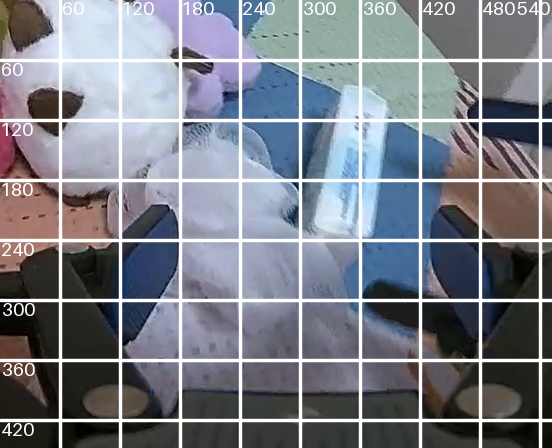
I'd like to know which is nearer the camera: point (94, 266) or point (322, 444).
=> point (322, 444)
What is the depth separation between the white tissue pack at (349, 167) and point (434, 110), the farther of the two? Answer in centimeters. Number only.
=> 10.1
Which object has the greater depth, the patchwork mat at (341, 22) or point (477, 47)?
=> point (477, 47)
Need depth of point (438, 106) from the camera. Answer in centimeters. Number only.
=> 35.0
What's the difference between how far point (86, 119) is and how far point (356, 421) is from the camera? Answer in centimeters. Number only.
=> 15.3
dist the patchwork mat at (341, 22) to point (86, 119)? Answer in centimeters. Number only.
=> 21.2
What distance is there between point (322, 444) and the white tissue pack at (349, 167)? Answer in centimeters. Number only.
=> 19.1
